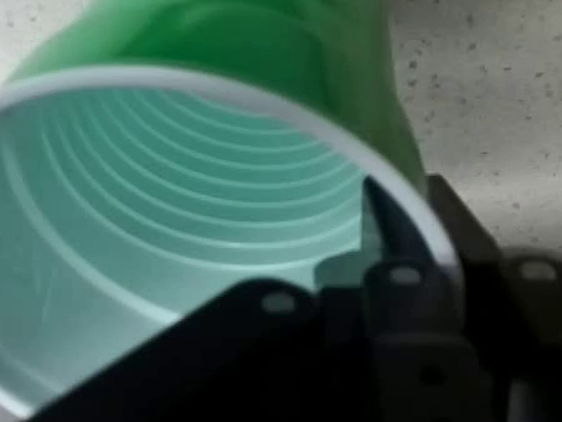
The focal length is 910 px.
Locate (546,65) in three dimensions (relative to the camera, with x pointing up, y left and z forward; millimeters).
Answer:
(48, -87, 299)

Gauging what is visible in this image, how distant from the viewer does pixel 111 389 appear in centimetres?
10.3

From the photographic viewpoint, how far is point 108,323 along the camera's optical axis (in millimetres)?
183

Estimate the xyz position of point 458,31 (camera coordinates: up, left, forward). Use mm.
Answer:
(58, -57, 290)

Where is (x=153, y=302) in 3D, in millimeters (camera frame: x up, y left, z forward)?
(-19, 27, 190)

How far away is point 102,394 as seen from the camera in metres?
0.102

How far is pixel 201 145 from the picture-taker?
0.212 metres

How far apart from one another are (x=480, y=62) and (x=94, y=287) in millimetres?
167

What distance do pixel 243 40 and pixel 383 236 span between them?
1.51 inches

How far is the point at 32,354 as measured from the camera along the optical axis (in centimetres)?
17.0

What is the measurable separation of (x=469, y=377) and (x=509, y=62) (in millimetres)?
220

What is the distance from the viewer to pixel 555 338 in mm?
109

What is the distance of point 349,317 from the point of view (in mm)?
124

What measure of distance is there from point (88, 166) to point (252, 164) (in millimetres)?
42

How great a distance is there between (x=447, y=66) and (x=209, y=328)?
0.676 ft

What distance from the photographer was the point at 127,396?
0.102 metres

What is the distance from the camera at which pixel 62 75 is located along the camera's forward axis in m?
0.117
